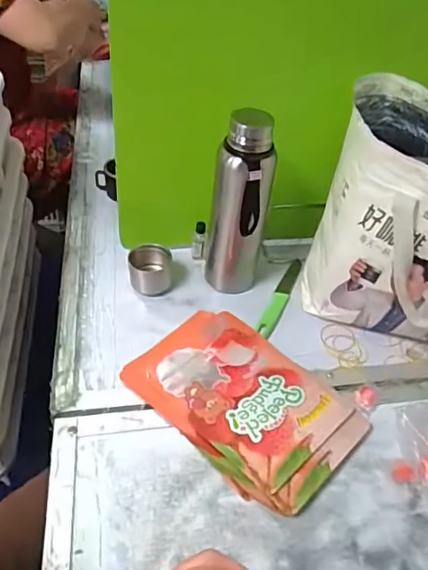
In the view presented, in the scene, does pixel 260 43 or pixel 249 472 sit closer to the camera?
pixel 260 43

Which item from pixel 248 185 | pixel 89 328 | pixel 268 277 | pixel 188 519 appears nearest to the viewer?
pixel 188 519

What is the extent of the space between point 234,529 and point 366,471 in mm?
163

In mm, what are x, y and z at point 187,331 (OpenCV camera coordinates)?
(-36, 62, 688)

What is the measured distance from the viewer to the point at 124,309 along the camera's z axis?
0.724 metres

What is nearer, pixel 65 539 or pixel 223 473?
pixel 65 539

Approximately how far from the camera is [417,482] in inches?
22.21

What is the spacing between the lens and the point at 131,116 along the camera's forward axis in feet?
1.819

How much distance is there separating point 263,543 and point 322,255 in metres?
0.360

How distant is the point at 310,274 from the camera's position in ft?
2.373

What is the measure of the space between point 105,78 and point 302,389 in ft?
3.458

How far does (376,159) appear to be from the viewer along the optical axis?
0.568 meters

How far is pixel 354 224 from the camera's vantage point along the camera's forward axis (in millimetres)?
618

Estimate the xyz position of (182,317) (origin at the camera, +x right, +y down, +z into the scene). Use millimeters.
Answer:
(-43, 45, 713)

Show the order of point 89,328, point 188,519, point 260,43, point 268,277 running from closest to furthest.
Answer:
1. point 260,43
2. point 188,519
3. point 89,328
4. point 268,277

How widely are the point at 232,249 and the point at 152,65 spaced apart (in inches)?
11.44

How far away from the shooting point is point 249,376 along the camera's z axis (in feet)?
2.087

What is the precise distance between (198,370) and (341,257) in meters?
0.232

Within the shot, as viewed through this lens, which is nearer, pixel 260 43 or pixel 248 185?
pixel 260 43

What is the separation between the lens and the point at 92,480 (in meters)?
0.547

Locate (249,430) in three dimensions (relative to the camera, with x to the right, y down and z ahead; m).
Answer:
(0.040, 0.162, 0.574)

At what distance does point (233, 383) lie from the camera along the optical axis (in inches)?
24.64

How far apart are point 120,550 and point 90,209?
1.778ft
